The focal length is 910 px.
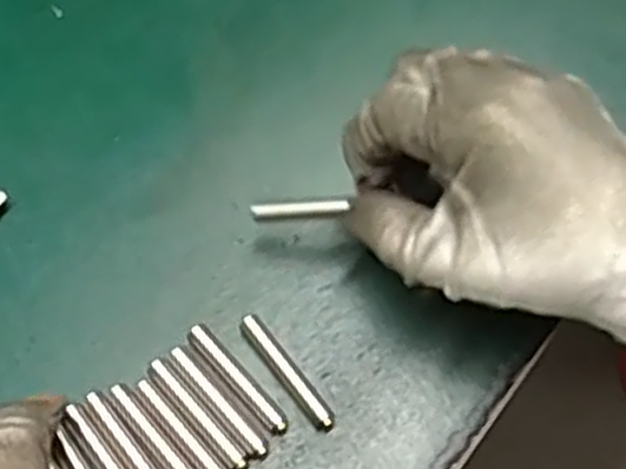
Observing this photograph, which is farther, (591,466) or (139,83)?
(591,466)

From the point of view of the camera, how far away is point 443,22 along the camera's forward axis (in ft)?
1.27

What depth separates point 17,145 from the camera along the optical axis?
1.200ft

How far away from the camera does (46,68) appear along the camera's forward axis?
382 mm

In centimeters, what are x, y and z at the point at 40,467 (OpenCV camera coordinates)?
(-8.0, 6.9, 27.2)

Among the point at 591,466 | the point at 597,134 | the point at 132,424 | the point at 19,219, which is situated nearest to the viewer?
the point at 597,134

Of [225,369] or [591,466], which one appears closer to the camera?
[225,369]

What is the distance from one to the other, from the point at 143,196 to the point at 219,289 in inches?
2.04

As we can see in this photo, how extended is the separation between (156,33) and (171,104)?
0.04 meters

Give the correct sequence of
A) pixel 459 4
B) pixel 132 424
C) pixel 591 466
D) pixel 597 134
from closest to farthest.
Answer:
1. pixel 597 134
2. pixel 132 424
3. pixel 459 4
4. pixel 591 466

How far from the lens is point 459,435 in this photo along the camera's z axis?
313mm

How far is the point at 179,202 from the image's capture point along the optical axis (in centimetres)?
35.6

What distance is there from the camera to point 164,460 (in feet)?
1.01

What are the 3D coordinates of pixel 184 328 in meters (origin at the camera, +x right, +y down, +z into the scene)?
(-0.046, 0.034, 0.330)

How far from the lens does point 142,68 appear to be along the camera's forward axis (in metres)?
0.38

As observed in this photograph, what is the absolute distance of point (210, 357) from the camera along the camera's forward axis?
32.4cm

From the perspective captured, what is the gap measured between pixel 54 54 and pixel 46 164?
5.3 centimetres

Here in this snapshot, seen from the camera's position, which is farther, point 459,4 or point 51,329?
point 459,4

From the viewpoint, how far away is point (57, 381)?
32.3 cm

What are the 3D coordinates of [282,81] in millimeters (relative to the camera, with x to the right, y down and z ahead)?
(-13, -63, 376)

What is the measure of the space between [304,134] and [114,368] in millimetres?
116

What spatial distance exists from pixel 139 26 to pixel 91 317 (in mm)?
132
